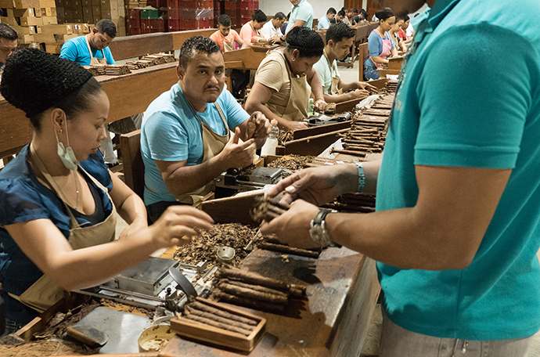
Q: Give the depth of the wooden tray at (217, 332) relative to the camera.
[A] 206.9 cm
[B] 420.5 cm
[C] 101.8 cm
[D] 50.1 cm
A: [C] 101.8 cm
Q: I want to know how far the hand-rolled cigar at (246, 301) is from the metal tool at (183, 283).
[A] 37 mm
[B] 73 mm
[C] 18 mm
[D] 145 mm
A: [D] 145 mm
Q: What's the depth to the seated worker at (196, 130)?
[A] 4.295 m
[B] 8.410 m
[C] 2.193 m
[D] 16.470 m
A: [C] 2.193 m
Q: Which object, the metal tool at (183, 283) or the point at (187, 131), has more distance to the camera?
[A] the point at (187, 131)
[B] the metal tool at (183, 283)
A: [A] the point at (187, 131)
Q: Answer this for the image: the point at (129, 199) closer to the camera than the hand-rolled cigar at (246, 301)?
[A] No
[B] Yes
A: [A] No
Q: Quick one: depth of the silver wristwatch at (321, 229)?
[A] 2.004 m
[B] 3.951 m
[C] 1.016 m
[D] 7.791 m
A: [C] 1.016 m
